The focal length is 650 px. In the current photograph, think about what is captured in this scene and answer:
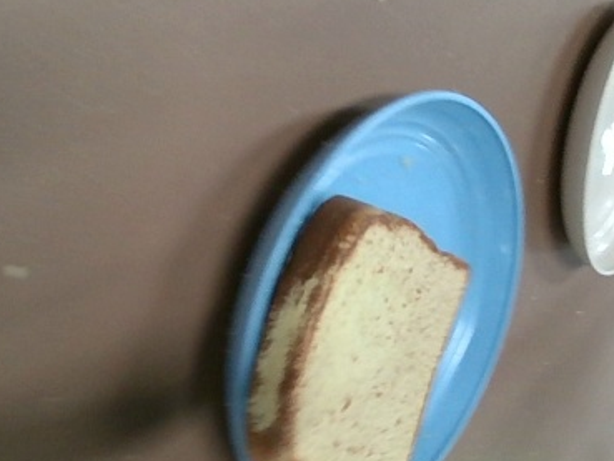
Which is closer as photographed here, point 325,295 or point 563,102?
point 325,295

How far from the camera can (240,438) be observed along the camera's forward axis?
0.220 metres

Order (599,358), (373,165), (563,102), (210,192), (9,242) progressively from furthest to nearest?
(599,358) → (563,102) → (373,165) → (210,192) → (9,242)

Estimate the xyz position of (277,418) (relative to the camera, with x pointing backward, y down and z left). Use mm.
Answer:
(-212, 63, 10)

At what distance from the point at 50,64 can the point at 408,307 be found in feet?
0.495

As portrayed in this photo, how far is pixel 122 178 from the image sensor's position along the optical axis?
7.54 inches

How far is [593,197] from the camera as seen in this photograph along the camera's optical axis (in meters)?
0.469

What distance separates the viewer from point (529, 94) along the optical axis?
374mm

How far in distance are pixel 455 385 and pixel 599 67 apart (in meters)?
0.218

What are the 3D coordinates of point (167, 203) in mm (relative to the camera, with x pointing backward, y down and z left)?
(-205, -8, 44)

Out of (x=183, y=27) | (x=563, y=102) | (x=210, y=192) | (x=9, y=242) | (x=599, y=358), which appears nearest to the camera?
(x=9, y=242)

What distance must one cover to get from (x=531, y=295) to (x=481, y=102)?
17.1 cm

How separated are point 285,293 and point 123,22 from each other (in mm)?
97

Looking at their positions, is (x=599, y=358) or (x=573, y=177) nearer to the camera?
(x=573, y=177)

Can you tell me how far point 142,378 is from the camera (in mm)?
212

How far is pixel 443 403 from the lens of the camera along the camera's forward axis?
34.1 cm

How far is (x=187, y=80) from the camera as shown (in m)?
0.201

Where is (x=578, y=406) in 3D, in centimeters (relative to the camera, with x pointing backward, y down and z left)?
(-59.8, 16.6, -25.5)

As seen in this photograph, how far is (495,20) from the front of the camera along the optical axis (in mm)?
328

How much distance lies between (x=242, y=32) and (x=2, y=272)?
10.6 cm

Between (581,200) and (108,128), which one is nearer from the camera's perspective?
(108,128)

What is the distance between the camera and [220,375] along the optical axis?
24.0cm

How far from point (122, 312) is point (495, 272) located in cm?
21.4
